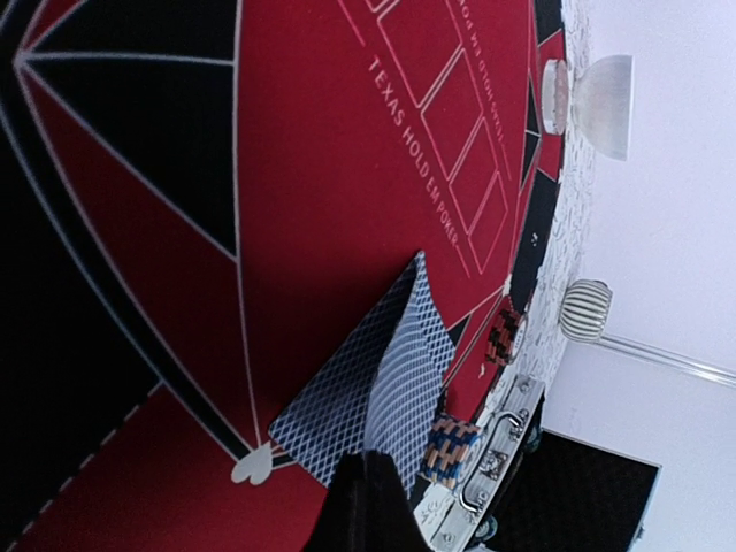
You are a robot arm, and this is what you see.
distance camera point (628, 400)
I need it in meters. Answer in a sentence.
The estimated depth of point (628, 400) from the camera is 0.780 m.

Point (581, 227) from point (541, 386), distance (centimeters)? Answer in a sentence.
Measured in 3D, the distance from point (581, 227) to point (541, 386) is 33.5 cm.

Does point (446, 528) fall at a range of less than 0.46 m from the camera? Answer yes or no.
Yes.

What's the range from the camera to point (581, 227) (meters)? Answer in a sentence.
Relative to the camera, point (581, 227) sits at a depth of 0.585 m.

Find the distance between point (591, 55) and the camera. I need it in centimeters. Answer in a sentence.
The distance from the camera to point (591, 55) is 43.2 cm.

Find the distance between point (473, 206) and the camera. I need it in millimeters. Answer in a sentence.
Point (473, 206) is at a depth of 178 mm.

